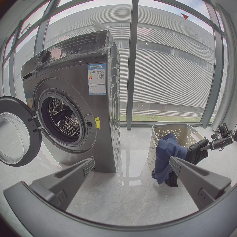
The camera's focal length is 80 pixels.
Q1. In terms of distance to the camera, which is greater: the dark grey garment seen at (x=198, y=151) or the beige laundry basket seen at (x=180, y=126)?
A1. the beige laundry basket

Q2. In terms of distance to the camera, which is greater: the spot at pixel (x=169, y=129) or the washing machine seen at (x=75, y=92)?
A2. the spot at pixel (x=169, y=129)

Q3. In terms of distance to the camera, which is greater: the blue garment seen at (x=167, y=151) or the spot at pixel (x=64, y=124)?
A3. the spot at pixel (x=64, y=124)

